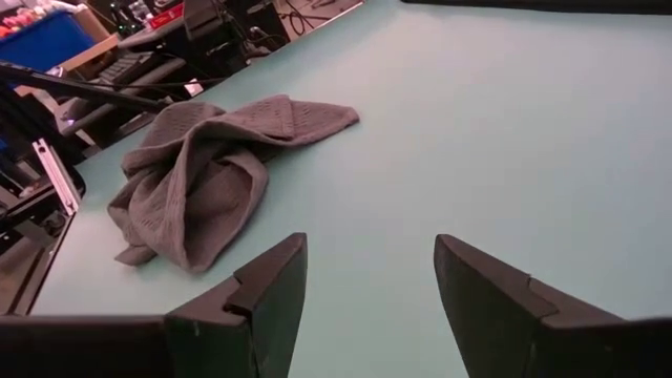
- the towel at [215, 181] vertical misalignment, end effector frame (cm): down by 6.4
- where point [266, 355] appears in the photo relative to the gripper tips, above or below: below
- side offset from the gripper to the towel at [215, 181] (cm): left by 14.4
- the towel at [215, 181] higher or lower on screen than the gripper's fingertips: higher
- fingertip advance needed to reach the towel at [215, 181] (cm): 25.4
